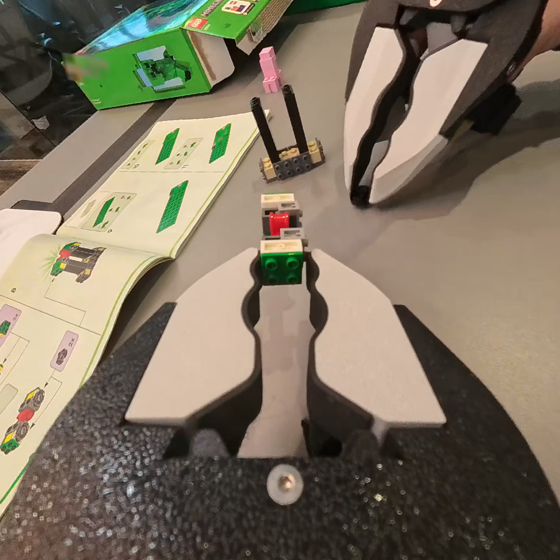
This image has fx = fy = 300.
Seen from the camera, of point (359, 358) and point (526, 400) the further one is point (526, 400).
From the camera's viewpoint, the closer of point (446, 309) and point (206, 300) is point (206, 300).
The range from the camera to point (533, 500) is 5.2 cm.
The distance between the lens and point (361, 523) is 4.6 cm.
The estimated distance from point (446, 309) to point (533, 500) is 11.5 cm.
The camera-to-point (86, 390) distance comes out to 6.9 cm.
